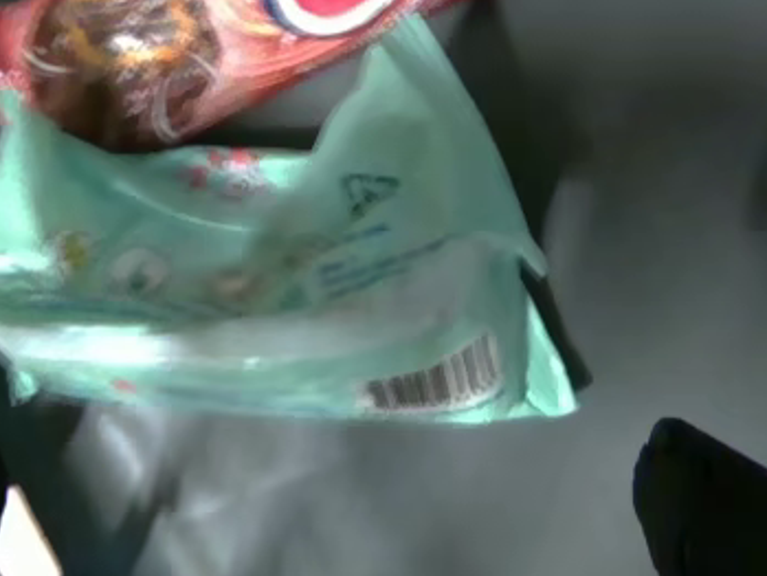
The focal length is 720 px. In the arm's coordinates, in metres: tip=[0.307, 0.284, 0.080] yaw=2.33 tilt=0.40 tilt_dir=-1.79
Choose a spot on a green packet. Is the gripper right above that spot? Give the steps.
Green packet: pixel (196, 278)
Spot straight below the gripper: (350, 384)
Offset right in the picture ≈ -0.030 m
Offset up in the picture ≈ 0.016 m
Picture right, in the arm's axes = (cos(yaw), sin(yaw)) = (cos(2.33), sin(2.33)) = (-0.688, 0.725)
Picture up, in the arm's axes = (-sin(yaw), cos(yaw)) = (-0.725, -0.688)
Move = offset right × picture right + offset up × picture up = -0.030 × (-0.688, 0.725) + 0.016 × (-0.725, -0.688) = (0.009, -0.033) m
New position = tip + move = (0.307, 0.284) + (0.009, -0.033) = (0.316, 0.251) m
Distance to move = √(0.009² + (-0.033)²) = 0.034 m
Lined up (within 0.02 m)? 0.034 ≥ 0.02, so no
